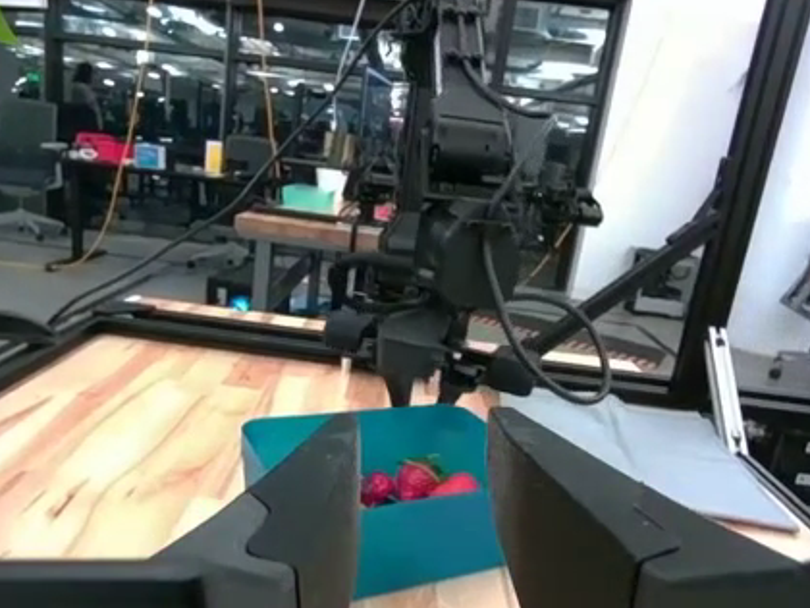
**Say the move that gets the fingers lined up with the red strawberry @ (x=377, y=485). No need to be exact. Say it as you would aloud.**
left by zero centimetres / down by twenty-two centimetres

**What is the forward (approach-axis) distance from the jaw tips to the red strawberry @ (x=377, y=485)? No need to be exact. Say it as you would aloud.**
thirty centimetres

